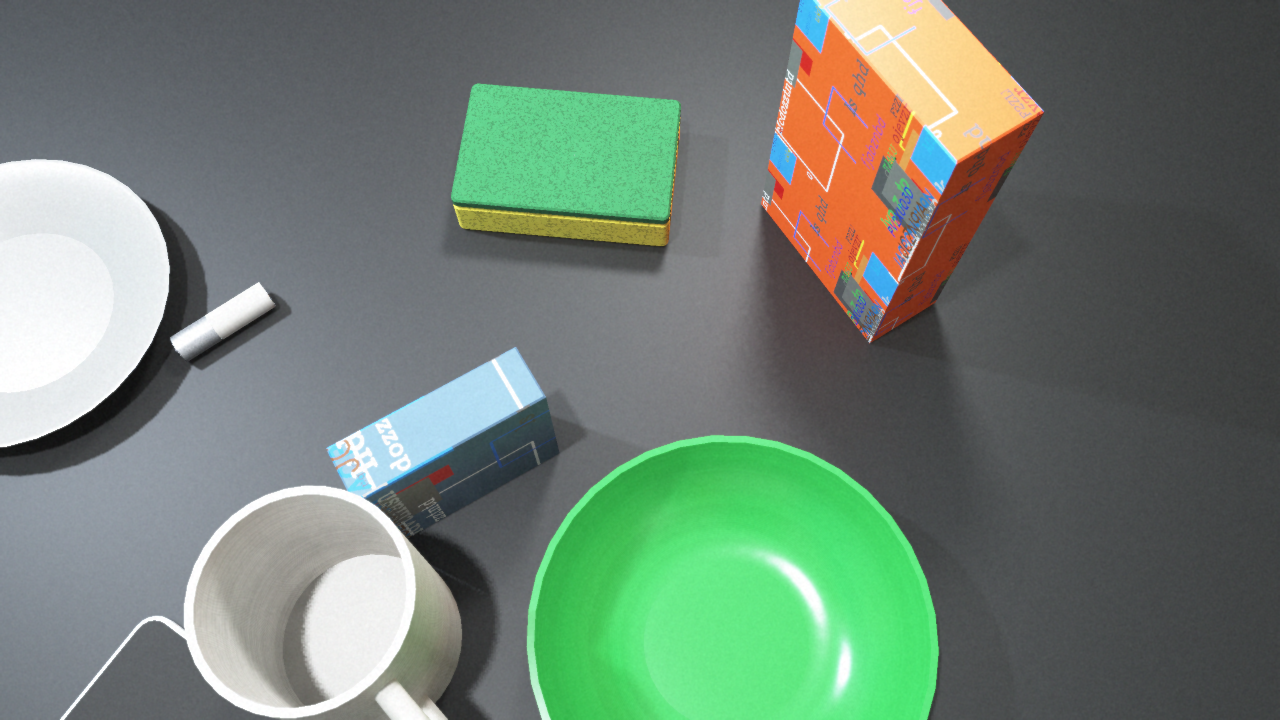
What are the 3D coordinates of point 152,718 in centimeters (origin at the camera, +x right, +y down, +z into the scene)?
(-20.9, 15.4, 47.6)

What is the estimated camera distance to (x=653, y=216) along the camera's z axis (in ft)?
1.78

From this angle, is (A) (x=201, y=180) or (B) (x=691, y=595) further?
(A) (x=201, y=180)

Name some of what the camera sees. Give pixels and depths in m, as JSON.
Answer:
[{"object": "box", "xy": [450, 445], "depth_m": 0.447}, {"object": "sponge", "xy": [568, 164], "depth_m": 0.553}]

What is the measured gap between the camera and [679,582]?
501 mm

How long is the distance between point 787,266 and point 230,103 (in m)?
0.31

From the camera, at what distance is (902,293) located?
50.3cm

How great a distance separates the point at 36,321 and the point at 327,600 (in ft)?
0.69

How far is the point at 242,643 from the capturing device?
439 millimetres

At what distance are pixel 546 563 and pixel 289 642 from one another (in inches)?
4.89

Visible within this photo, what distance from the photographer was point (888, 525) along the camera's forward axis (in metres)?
0.47

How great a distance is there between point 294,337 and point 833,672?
0.994ft

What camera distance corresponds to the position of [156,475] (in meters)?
0.53

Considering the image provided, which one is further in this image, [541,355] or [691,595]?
[541,355]

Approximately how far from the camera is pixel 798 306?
0.56 m

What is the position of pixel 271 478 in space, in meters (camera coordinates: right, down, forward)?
(-0.174, 0.056, 0.524)

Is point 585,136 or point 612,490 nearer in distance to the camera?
point 612,490

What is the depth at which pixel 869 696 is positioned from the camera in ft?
1.54
